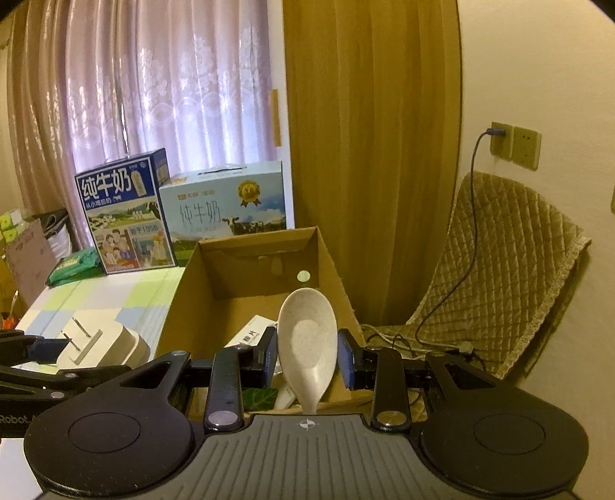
1. What is the distance between the box near <261, 265> and the spoon near <308, 342>, measured point to point? Give it in cm. Just the number.
37.8
2. Estimate the real-world distance between the point at <402, 401> and the point at <237, 45>. Give it in cm. Just the number.
159.8
3. The spoon near <308, 342> or the point at <438, 374>, farther from camera?
spoon near <308, 342>
4. Using depth, how far is the point at <418, 270> from the point at <421, 345>? Give it in cm. Just the number.
27.1
5. From where the camera stands, is the box near <261, 265> or the point at <261, 107> closer?
box near <261, 265>
